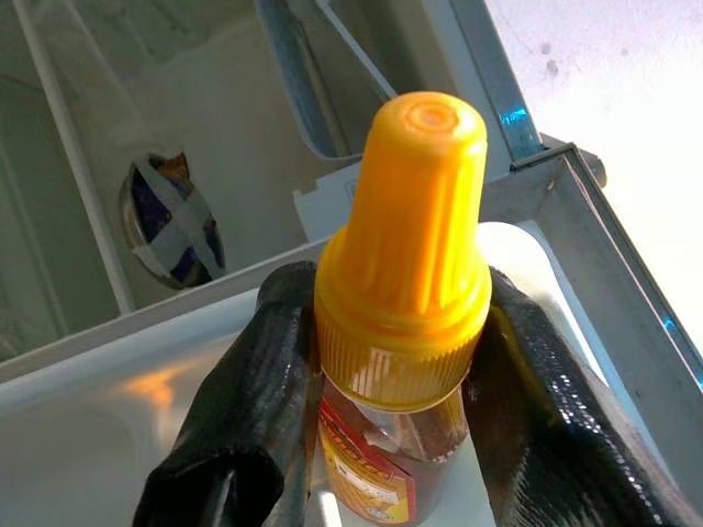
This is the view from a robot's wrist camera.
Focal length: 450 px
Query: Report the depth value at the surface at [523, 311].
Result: approximately 7.1 centimeters
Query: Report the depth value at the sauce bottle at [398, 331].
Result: approximately 6.6 centimeters
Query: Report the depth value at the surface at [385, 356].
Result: approximately 6.8 centimeters
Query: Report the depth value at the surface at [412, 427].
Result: approximately 9.1 centimeters
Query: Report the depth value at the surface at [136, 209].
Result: approximately 40.0 centimeters
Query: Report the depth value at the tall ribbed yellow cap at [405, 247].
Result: approximately 6.1 centimeters
